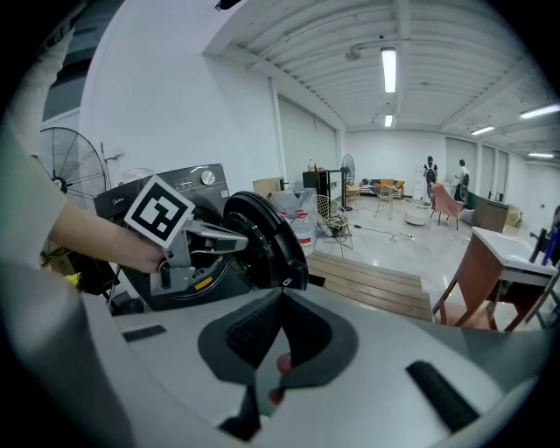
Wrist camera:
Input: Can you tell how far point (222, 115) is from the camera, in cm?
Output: ~119 cm
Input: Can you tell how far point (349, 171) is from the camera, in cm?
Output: ~318 cm
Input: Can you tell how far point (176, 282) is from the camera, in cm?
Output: ~15 cm
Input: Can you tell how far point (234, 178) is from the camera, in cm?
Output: ~149 cm
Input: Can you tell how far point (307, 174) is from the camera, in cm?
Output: ~251 cm
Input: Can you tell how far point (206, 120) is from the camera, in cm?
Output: ~108 cm
